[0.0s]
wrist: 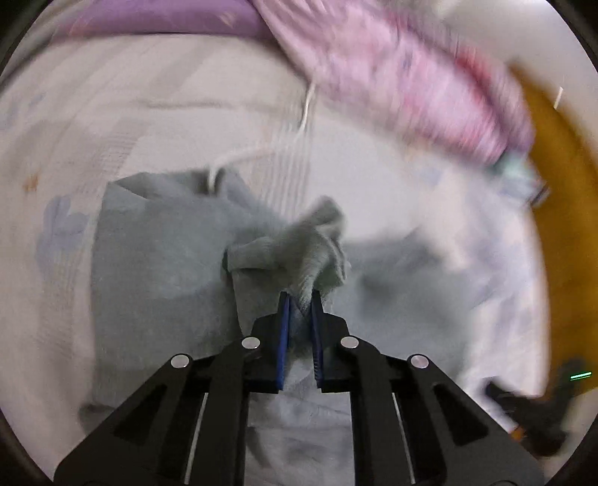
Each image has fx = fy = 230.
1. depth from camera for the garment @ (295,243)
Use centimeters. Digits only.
14.5
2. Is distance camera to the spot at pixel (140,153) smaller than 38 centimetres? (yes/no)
yes
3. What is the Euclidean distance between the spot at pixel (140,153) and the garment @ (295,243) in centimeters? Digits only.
21.5
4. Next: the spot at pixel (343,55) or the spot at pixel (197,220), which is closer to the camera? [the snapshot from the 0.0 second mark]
spot at pixel (197,220)
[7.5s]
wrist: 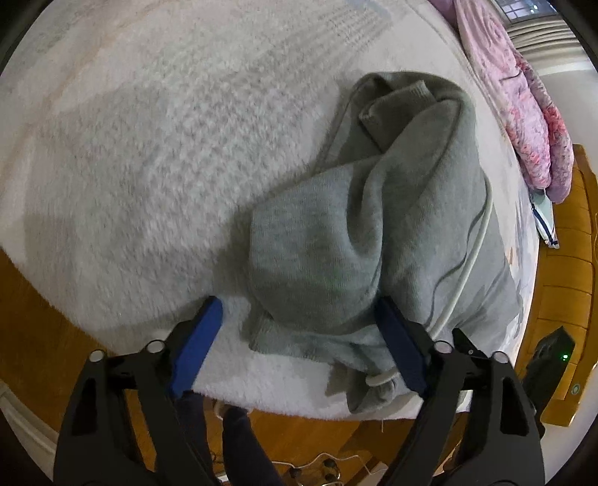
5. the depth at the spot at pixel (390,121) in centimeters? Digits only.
13.1
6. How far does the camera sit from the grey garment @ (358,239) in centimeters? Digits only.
10.6
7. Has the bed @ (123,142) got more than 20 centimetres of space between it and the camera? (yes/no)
no
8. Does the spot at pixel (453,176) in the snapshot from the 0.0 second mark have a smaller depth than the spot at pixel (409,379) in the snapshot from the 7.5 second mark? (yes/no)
no
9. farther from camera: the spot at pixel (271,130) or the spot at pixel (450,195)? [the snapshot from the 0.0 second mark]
spot at pixel (450,195)
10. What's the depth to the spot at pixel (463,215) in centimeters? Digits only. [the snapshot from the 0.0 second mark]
39.2
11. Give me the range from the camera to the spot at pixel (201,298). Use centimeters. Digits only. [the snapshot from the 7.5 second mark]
10.9
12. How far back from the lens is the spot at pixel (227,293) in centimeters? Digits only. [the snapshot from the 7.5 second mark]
11.5
